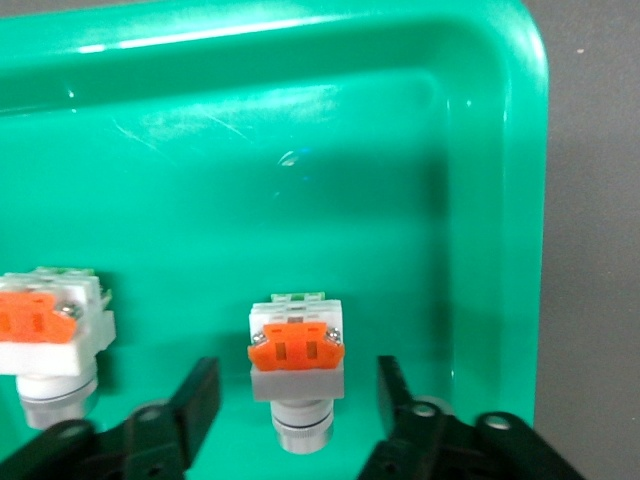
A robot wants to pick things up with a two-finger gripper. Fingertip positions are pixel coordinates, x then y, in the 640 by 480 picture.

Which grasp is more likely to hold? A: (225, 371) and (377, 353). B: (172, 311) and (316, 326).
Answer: A

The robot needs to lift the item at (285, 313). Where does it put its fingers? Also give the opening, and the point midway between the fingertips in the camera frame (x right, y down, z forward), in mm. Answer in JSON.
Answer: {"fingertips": [[235, 365], [365, 360]], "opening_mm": 59, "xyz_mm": [-10, 54, 175]}

